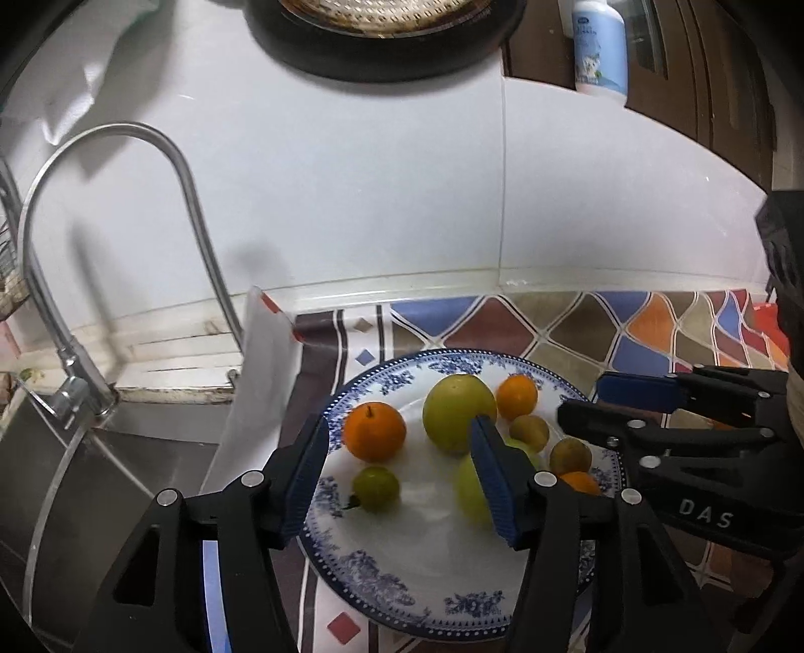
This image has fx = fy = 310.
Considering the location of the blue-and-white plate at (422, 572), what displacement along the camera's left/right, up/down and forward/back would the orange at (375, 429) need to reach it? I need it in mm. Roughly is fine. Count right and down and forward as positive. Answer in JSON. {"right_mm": 27, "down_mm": 70, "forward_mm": -51}
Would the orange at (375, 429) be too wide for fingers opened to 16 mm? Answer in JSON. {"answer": true}
